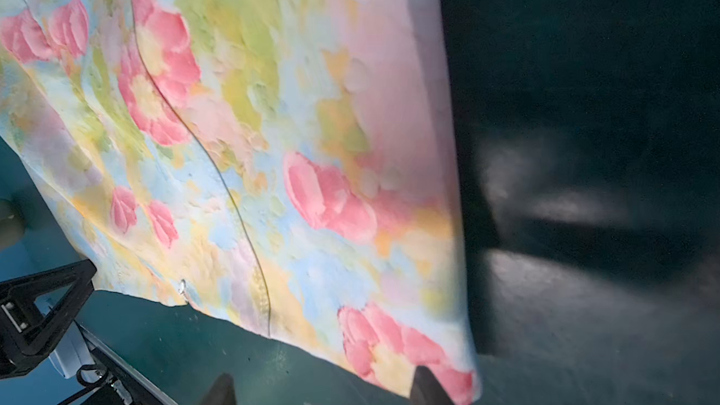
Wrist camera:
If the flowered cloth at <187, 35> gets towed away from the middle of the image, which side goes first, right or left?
left
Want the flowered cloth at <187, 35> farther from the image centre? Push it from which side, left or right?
right
